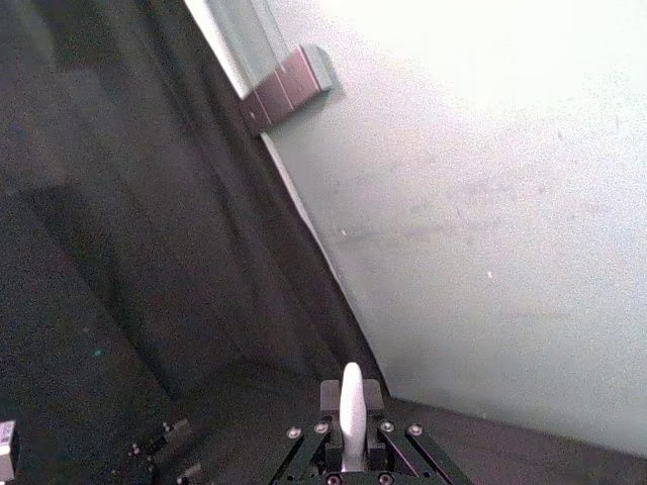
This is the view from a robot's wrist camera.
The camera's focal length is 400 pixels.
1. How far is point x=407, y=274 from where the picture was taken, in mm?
approx. 861 millimetres
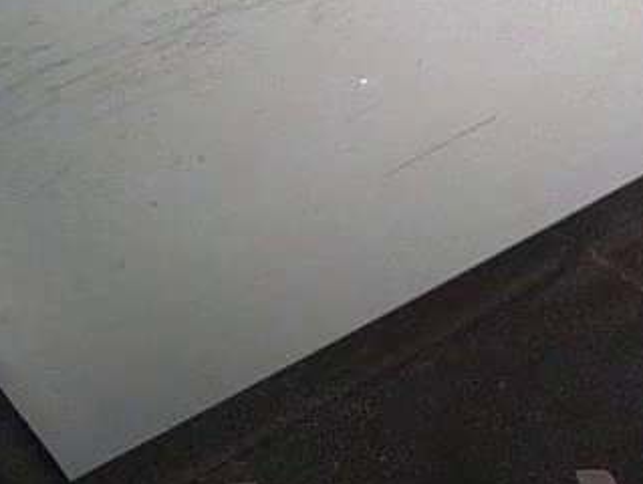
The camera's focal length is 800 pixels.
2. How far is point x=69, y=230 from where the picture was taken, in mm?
approx. 678 millimetres
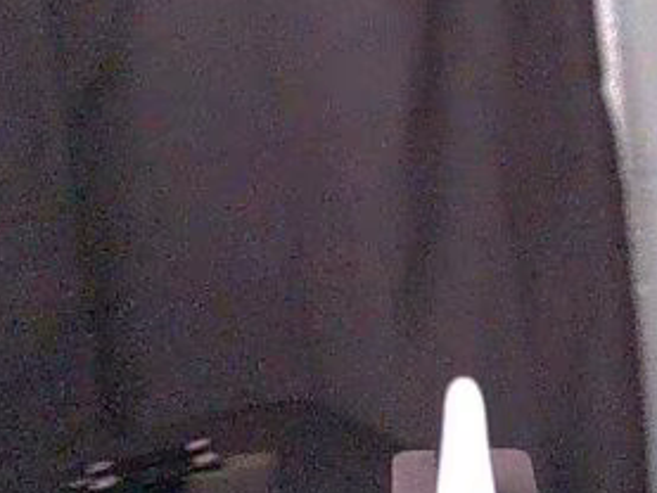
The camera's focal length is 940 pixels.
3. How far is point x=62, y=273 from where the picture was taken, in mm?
approx. 775 millimetres
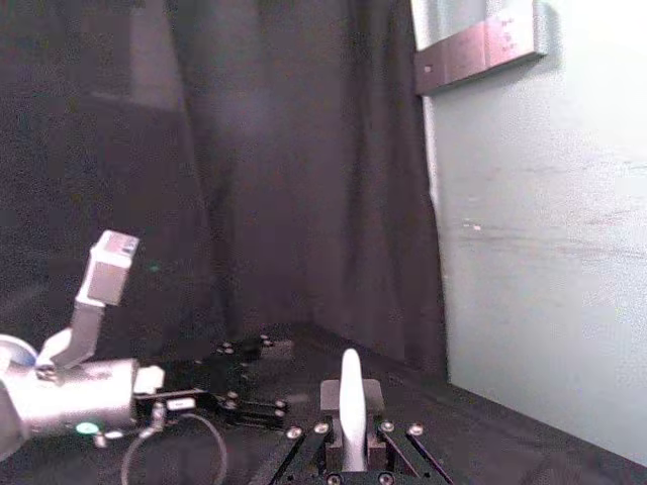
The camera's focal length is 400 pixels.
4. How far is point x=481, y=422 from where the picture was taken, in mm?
approx. 450 millimetres
